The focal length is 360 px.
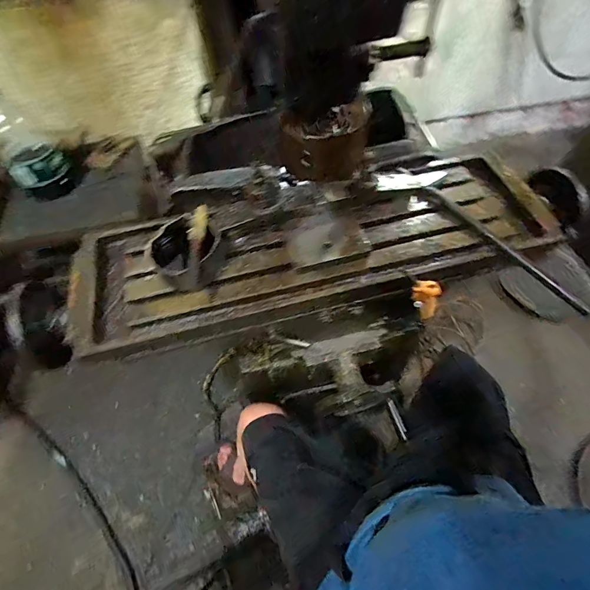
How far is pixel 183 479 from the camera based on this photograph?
48.61 inches

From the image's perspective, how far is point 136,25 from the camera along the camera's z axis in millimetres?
1345

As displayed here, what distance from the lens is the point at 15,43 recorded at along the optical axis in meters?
1.250

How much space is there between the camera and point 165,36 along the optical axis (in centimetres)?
138.1

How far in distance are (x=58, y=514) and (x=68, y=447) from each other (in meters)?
0.207

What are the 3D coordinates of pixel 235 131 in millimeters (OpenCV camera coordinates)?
(-120, -330, 719)

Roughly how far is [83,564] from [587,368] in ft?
6.044

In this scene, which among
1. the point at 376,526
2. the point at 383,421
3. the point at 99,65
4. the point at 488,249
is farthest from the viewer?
the point at 99,65

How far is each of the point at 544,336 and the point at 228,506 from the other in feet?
4.242

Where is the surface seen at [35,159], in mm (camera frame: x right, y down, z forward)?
(-893, -467, 1225)

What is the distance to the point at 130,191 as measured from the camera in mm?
1473

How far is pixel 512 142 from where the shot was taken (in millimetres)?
2217

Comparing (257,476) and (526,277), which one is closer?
(257,476)

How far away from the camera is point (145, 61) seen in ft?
4.692

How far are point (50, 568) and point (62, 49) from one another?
1.764 meters

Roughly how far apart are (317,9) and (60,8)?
1233 mm

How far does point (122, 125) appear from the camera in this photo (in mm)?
1550

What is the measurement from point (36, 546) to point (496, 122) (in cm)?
284.4

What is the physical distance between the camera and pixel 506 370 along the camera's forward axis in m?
1.486

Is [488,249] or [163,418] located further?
[163,418]

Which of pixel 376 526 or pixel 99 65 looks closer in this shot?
pixel 376 526

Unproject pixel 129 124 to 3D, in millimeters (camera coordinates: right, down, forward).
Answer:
(-724, -747, 1560)

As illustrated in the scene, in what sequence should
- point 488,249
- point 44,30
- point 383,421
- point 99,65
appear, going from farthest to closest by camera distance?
point 99,65, point 44,30, point 383,421, point 488,249
